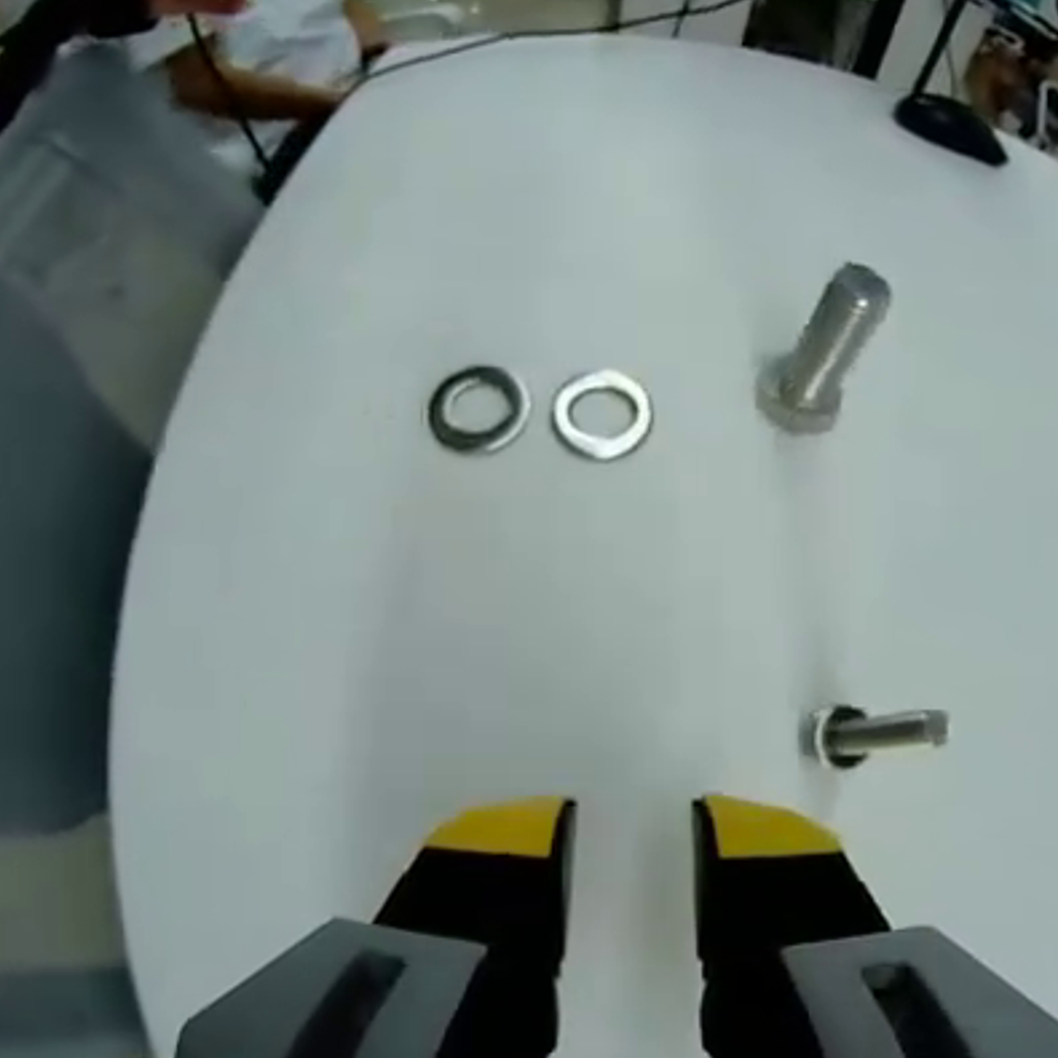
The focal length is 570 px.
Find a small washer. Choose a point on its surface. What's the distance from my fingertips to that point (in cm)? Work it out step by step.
Where the fingertips would meet: pixel (629, 810), depth ~ 12.5 cm
Small washer: pixel (598, 445), depth ~ 18.7 cm
Forward = object depth - fingertip depth = 18.7 - 12.5 = 6.2 cm
Right of the fingertips ~ -0.9 cm
Down from the fingertips ~ -9.7 cm
Total distance = sqrt(forward**2 + right**2 + down**2) = sqrt(6.2**2 + (-0.9)**2 + (-9.7)**2) = 11.5 cm
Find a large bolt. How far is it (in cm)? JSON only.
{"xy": [799, 389], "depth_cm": 18.2}
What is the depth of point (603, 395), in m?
0.196
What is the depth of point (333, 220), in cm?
22.6
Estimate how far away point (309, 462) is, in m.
0.181
